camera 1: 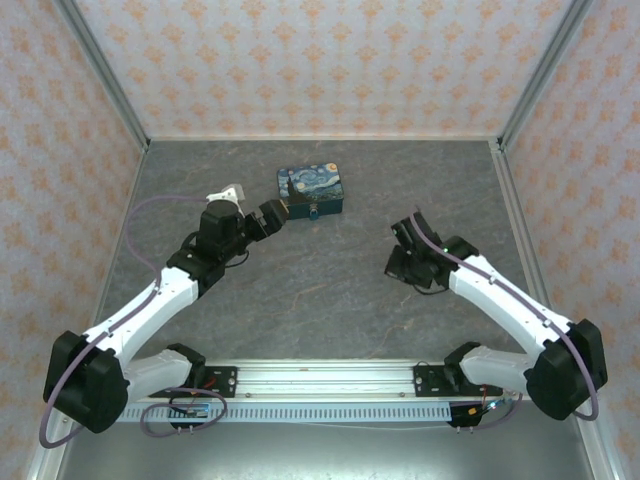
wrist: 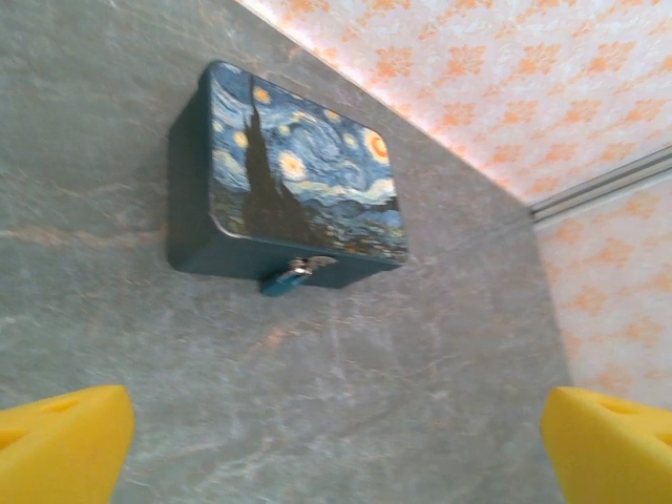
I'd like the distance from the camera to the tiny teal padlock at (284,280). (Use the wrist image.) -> Approximately 306 millimeters
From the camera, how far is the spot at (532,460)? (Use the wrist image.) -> Approximately 494 millimeters
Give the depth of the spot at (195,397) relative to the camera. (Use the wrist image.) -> Approximately 262 millimeters
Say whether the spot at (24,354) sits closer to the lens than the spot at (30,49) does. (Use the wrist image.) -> Yes
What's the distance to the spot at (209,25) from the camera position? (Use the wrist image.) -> Approximately 388 millimeters
